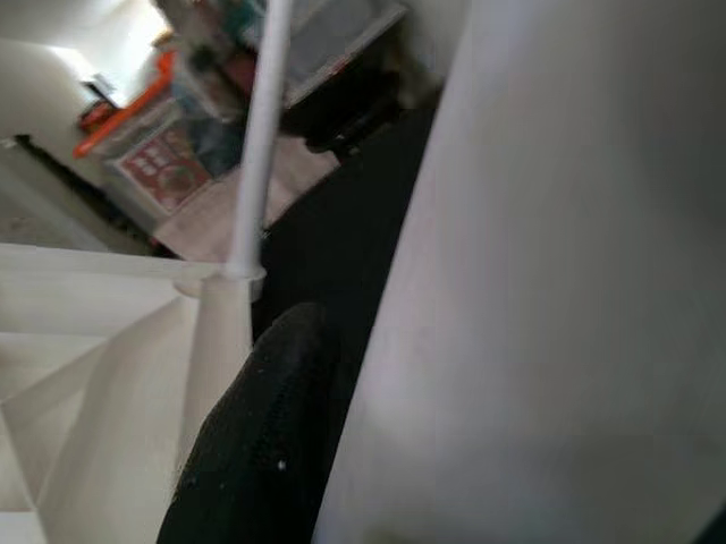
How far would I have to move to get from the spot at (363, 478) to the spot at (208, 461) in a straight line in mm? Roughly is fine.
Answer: Just about 21 mm.
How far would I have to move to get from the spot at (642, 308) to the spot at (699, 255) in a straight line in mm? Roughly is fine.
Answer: Just about 9 mm.
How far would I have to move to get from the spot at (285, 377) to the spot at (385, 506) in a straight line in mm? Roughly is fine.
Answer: Just about 23 mm.
